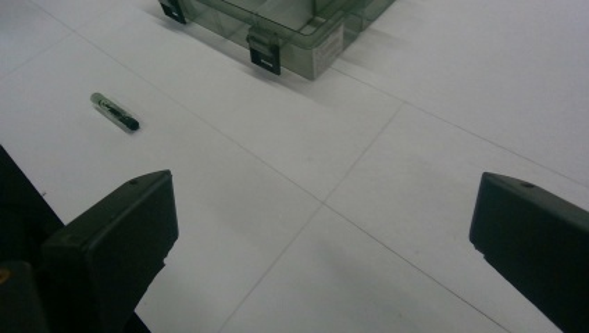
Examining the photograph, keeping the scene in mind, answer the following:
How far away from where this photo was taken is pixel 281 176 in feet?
0.620

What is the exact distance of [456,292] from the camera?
0.147m

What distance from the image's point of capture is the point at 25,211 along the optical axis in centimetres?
19.8

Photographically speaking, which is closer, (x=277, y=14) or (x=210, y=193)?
(x=210, y=193)

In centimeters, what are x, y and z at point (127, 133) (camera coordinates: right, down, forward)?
(-12.3, -2.5, 22.2)

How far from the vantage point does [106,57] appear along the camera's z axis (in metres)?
0.269

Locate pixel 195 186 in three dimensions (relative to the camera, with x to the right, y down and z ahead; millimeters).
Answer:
(-63, 12, 193)

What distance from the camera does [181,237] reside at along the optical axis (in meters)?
0.176

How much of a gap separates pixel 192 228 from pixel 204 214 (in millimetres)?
11

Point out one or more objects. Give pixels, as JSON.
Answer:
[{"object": "box", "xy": [292, 21]}]

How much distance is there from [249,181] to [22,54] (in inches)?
10.76

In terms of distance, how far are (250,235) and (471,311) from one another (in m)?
0.117

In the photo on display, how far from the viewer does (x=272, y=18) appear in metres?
0.220

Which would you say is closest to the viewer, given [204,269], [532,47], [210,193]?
[204,269]

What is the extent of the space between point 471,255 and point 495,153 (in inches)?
2.65

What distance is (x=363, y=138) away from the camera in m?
0.196

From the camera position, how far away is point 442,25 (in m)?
0.239

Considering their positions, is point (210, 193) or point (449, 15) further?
point (449, 15)
